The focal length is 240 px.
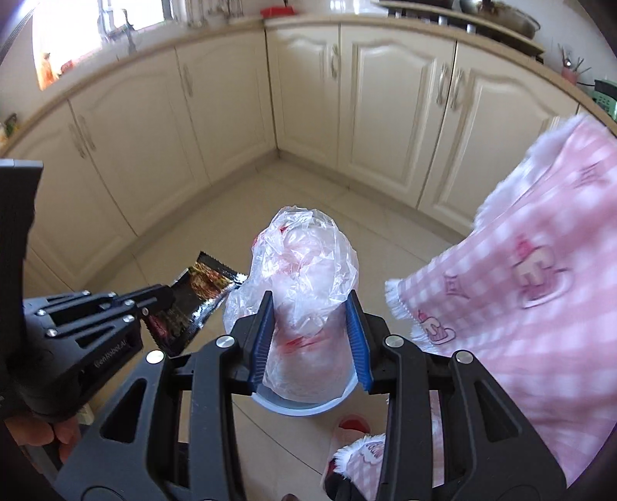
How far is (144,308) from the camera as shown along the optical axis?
120 millimetres

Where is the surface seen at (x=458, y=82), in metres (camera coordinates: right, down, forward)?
(0.430, -0.450, 0.481)

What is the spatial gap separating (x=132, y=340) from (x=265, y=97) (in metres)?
1.19

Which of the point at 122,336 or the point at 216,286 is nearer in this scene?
the point at 122,336

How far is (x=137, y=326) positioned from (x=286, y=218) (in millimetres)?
111

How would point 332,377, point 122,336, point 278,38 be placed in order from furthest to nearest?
point 278,38 → point 332,377 → point 122,336

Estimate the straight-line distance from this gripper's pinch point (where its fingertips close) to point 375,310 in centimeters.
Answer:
65.6

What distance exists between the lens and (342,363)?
0.364 feet

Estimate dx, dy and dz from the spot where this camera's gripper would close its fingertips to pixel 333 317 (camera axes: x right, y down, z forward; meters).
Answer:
(0.010, 0.001, -0.023)

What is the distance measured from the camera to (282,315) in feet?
0.36

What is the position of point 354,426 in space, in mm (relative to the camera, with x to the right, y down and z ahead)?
(111, 480, 453)

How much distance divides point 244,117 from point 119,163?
60.3 centimetres

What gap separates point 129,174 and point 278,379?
37.24 inches

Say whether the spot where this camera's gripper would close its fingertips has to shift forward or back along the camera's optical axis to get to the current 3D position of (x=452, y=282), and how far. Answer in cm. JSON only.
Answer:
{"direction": "forward", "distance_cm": 5.6}

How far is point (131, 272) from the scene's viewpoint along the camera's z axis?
81.3 centimetres

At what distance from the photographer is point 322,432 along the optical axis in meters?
0.47

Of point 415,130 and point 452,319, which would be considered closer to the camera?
point 452,319

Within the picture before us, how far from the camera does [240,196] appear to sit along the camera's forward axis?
1110 mm

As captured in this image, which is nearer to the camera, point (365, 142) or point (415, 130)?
point (415, 130)

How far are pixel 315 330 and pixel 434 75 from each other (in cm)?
77.2

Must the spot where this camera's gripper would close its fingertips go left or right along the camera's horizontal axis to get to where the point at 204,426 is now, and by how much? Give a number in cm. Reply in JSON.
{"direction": "left", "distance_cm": 2.7}

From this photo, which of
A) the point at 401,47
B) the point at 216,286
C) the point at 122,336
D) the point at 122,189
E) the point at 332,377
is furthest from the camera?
the point at 122,189

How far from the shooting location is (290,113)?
1.03 meters

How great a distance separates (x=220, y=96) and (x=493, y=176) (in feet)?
3.53

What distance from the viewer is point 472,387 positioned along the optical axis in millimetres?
49

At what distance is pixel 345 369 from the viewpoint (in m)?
0.11

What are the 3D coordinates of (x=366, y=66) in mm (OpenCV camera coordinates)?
(194, -587, 648)
